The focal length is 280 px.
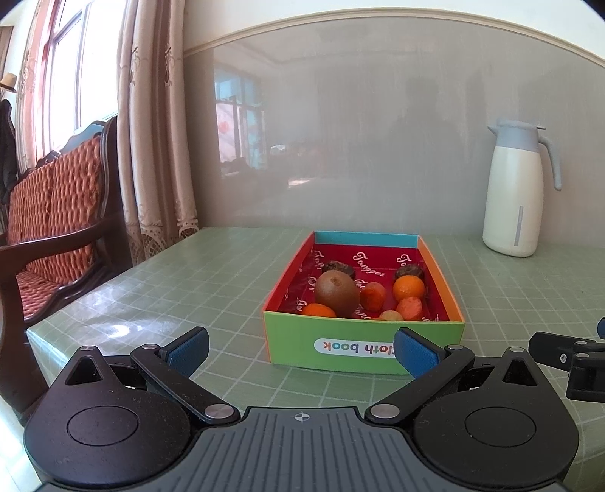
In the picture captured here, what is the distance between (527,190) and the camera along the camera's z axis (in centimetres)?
38.8

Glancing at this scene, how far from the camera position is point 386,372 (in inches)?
8.56

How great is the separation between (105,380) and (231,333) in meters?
0.229

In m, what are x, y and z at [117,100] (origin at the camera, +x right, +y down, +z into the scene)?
(-0.492, -0.426, 0.542)

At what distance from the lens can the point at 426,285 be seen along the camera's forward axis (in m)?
0.320

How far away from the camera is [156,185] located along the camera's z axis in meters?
0.651

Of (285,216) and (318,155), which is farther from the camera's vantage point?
(285,216)

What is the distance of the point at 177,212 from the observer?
70.5cm

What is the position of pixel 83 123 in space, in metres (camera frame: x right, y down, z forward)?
(-1.092, -0.684, 0.963)

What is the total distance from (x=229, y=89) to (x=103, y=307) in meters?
0.596

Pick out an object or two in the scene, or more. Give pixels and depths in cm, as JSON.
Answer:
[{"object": "brown kiwi", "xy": [337, 292], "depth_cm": 27.0}, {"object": "colourful cardboard box", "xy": [362, 346], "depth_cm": 21.1}]

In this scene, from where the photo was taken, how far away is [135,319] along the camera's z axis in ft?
1.004

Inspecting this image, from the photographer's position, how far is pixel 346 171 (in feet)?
2.011

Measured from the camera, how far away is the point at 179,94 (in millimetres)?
592

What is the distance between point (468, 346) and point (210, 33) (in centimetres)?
90.2

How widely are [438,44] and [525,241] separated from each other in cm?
45.9

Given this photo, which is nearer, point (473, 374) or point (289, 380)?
point (473, 374)

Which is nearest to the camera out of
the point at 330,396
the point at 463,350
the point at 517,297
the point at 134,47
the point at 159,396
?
the point at 159,396
